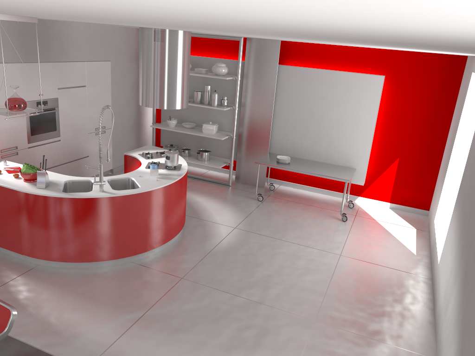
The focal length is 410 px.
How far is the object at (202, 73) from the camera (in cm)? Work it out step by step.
Edges: (194, 72), (207, 73)
Actual size ≈ 23.7 cm
Size in the image = √((207 - 194)² + (73 - 72)²) = 13 px
Distance from the camera = focal length × actual size / size in the image = 410 × 23.7 / 13 = 747.5 cm
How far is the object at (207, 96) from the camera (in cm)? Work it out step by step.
Edges: (207, 85), (206, 104)
Actual size ≈ 34.0 cm
Size in the image = √((207 - 206)² + (104 - 85)²) = 19 px
Distance from the camera = focal length × actual size / size in the image = 410 × 34.0 / 19 = 733.7 cm
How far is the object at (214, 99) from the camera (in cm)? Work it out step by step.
Edges: (215, 90), (214, 107)
Actual size ≈ 29.3 cm
Size in the image = √((215 - 214)² + (107 - 90)²) = 17 px
Distance from the camera = focal length × actual size / size in the image = 410 × 29.3 / 17 = 706.6 cm
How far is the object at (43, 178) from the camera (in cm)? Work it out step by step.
Edges: (42, 171), (42, 188)
Actual size ≈ 19.0 cm
Size in the image = 188 - 171 = 17 px
Distance from the camera = focal length × actual size / size in the image = 410 × 19.0 / 17 = 458.2 cm
